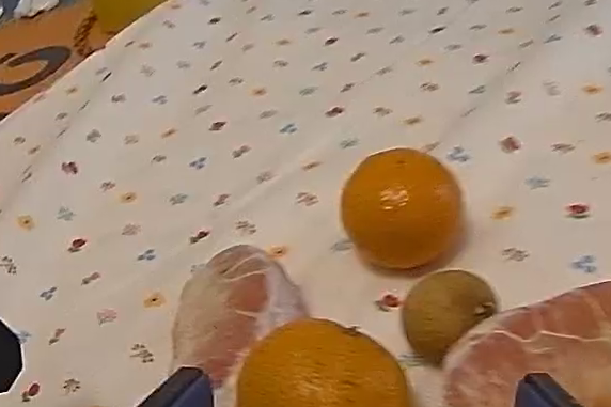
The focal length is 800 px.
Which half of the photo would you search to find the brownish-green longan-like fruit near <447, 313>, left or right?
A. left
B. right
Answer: B
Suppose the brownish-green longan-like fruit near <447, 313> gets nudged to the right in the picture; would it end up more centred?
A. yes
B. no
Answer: B
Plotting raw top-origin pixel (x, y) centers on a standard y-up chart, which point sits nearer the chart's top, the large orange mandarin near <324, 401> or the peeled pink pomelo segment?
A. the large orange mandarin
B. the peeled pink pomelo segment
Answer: A
